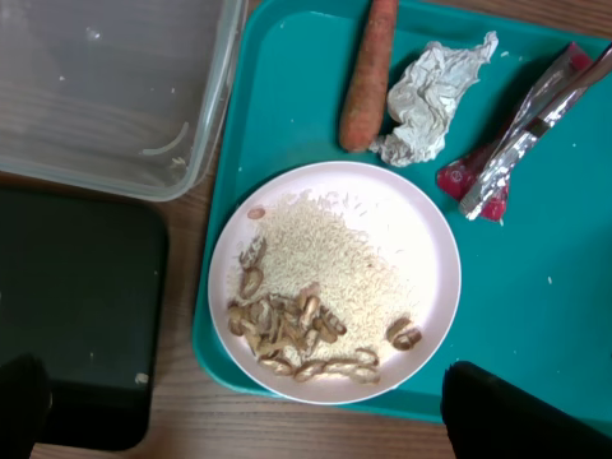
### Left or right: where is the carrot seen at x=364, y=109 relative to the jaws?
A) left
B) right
B

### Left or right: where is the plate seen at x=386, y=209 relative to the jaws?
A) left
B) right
B

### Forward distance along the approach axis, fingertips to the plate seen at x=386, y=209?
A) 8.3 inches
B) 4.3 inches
A

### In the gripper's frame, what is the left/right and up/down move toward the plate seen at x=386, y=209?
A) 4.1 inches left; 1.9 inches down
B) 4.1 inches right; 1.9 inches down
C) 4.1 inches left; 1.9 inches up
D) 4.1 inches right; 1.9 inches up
B

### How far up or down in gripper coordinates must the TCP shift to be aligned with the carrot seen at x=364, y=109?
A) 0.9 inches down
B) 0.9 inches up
B

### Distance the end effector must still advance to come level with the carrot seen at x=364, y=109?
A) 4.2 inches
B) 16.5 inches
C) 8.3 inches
C

